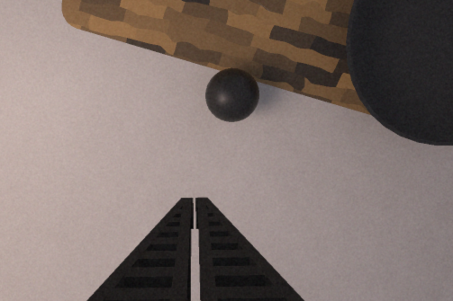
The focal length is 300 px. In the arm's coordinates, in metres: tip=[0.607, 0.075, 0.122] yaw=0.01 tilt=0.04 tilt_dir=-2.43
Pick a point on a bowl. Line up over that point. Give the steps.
Bowl: at (418, 56)
Spot straight below the gripper: (199, 125)
Offset right in the picture ≈ 0.177 m
Offset up in the picture ≈ 0.055 m
Picture right, in the arm's axes = (cos(yaw), sin(yaw)) = (cos(0.01), sin(0.01)) = (1.000, 0.010)
Picture up, in the arm's axes = (-sin(yaw), cos(yaw)) = (-0.010, 1.000)
Move = offset right · picture right + offset up · picture up = 0.177 · (1.000, 0.010) + 0.055 · (-0.010, 1.000) = (0.176, 0.057) m
Goal = tip + move = (0.607, 0.075) + (0.176, 0.057) = (0.783, 0.132) m
Distance to move = √(0.176² + 0.057²) = 0.185 m
Lined up already (within 0.02 m)? 0.185 ≥ 0.02, so no
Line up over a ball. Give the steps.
Ball: at (231, 94)
Spot straight below the gripper: (199, 125)
Offset right in the picture ≈ 0.024 m
Offset up in the picture ≈ 0.032 m
Picture right, in the arm's axes = (cos(yaw), sin(yaw)) = (cos(0.01), sin(0.01)) = (1.000, 0.010)
Picture up, in the arm's axes = (-sin(yaw), cos(yaw)) = (-0.010, 1.000)
Move = offset right · picture right + offset up · picture up = 0.024 · (1.000, 0.010) + 0.032 · (-0.010, 1.000) = (0.024, 0.032) m
Goal = tip + move = (0.607, 0.075) + (0.024, 0.032) = (0.631, 0.107) m
Distance to move = √(0.024² + 0.032²) = 0.040 m
Lined up already (within 0.02 m)? 0.040 ≥ 0.02, so no
